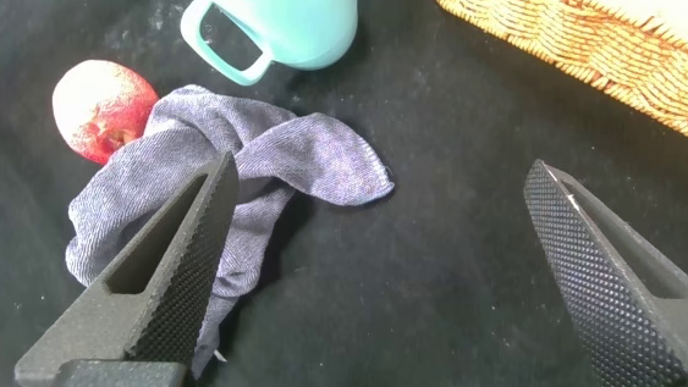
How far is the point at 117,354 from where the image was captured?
66 mm

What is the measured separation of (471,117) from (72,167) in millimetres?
321

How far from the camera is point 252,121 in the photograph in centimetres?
25.6

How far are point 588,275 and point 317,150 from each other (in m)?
0.181

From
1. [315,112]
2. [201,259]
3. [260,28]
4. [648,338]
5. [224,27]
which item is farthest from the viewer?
[224,27]

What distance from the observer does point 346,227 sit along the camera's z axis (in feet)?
0.825

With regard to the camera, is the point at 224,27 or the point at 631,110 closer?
the point at 631,110

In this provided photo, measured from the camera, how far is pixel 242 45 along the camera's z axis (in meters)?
0.307

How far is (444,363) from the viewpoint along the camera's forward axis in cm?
21.8

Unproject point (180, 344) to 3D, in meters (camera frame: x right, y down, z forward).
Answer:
(-0.034, 0.032, 0.084)

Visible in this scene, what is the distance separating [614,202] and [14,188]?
1.506 feet

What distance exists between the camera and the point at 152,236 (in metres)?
0.091

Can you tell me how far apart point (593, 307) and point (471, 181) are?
0.150 metres

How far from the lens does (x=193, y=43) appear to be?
0.218m

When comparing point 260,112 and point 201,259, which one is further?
point 260,112

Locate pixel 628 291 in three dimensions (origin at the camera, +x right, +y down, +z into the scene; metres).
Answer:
(0.056, 0.019, 0.076)

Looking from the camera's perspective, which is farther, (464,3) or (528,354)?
(464,3)

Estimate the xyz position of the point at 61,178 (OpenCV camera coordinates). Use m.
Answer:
(-0.238, -0.012, 0.337)

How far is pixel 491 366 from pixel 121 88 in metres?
0.292

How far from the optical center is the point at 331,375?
0.776 feet

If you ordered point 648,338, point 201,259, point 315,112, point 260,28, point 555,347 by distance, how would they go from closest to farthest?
point 648,338, point 201,259, point 555,347, point 260,28, point 315,112

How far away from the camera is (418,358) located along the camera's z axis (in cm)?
22.3

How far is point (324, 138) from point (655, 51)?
17.1 cm
